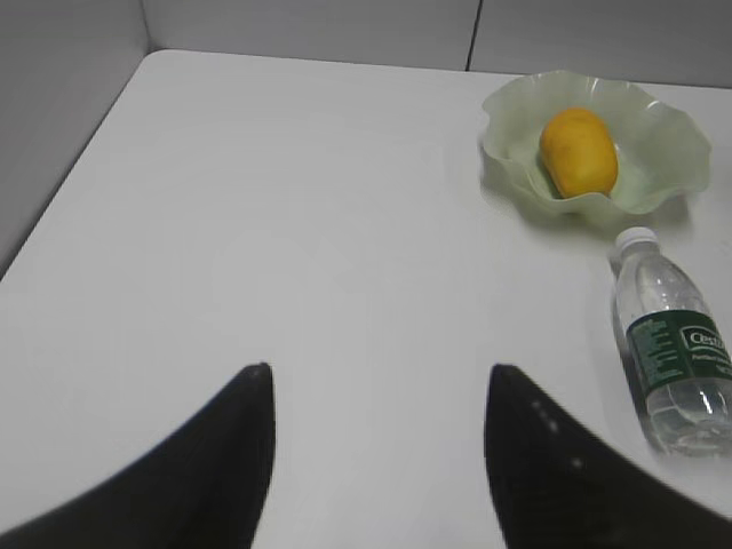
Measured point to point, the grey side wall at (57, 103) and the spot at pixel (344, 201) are 27 centimeters apart.
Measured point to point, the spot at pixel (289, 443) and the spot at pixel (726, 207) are 47 centimeters apart.
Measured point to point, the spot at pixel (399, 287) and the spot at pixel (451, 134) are 23 centimeters apart.
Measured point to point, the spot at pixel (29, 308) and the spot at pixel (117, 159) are 18 centimeters apart.
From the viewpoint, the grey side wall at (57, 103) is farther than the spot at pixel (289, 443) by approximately 15 centimeters.
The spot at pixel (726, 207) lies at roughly 55 centimeters from the camera.
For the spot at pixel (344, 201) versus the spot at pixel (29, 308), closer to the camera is the spot at pixel (29, 308).
